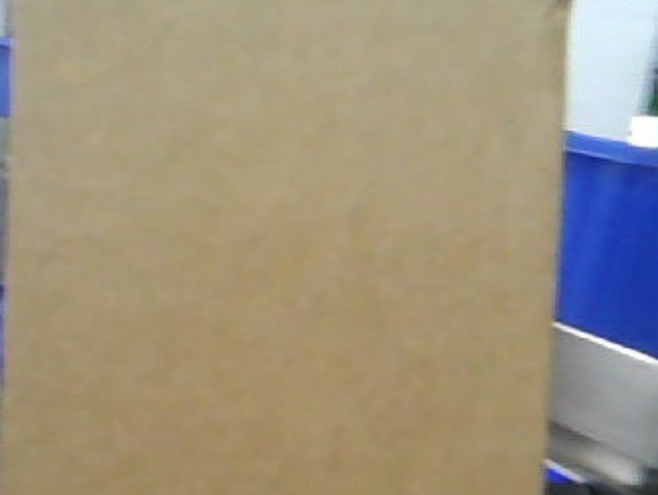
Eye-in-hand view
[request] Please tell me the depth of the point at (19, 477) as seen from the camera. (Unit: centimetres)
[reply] About 8.4 centimetres.
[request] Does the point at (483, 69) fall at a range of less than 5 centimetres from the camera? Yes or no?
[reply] no
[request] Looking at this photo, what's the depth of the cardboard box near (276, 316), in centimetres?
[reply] That's 9.5 centimetres.
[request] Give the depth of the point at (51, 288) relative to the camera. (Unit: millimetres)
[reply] Depth: 84 millimetres.
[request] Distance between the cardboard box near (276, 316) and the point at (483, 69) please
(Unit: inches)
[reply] It comes to 1.2 inches.
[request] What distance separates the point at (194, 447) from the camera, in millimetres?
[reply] Roughly 92 millimetres.
